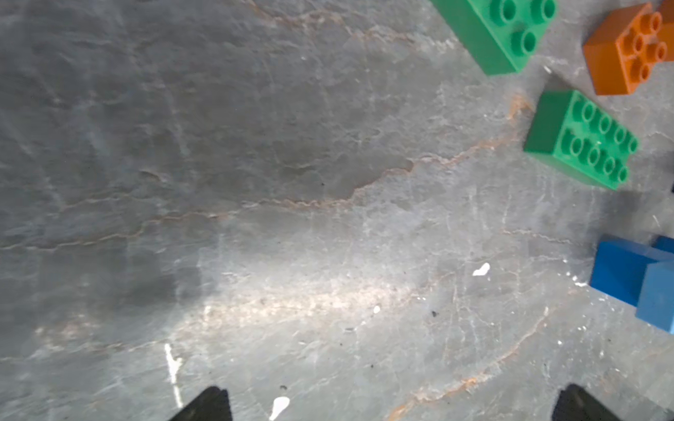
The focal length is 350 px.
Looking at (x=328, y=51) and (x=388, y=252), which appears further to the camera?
(x=388, y=252)

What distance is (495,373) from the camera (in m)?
0.203

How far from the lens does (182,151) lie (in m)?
0.119

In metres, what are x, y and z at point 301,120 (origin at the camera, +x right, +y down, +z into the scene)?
(-0.012, -0.031, 0.129)

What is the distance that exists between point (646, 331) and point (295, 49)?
14.14 inches

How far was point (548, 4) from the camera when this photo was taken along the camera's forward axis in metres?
0.130

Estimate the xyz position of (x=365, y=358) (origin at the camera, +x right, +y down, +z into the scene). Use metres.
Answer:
(0.014, 0.065, 0.164)

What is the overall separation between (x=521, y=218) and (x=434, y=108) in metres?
0.084

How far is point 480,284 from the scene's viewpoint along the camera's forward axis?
0.181 m

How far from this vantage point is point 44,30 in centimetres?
10.2

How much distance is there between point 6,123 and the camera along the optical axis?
10.5 cm

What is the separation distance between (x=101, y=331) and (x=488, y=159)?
0.166 meters

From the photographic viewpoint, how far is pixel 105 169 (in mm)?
114

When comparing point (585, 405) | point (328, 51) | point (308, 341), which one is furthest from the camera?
point (308, 341)

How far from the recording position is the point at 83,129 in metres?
0.110

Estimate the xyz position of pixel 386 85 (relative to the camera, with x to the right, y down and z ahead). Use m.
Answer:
(0.021, -0.047, 0.137)

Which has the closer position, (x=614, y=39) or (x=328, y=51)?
(x=328, y=51)

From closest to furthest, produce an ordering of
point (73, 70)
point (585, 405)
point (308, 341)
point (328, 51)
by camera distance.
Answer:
point (585, 405)
point (73, 70)
point (328, 51)
point (308, 341)

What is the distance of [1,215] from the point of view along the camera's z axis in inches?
4.29

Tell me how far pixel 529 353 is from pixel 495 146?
0.136 meters

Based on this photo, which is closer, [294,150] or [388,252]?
[294,150]

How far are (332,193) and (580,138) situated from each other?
0.123m

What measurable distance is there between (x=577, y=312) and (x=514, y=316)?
0.067 meters
